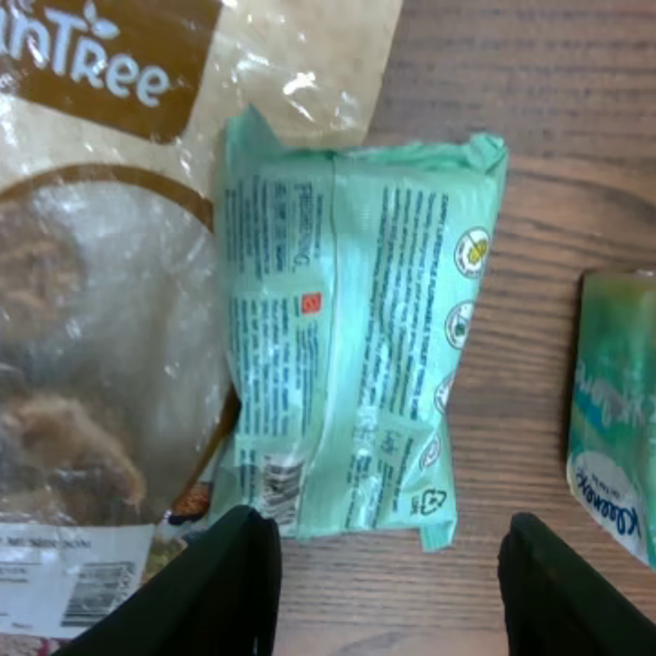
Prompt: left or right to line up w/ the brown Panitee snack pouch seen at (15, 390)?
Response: I'm going with left.

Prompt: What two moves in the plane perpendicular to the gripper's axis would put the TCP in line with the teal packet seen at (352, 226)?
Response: Move the gripper 7 millimeters left and 31 millimeters up.

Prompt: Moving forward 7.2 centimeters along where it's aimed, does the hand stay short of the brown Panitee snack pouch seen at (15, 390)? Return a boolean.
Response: False

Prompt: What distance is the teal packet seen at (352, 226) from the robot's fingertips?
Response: The gap is 75 millimeters.

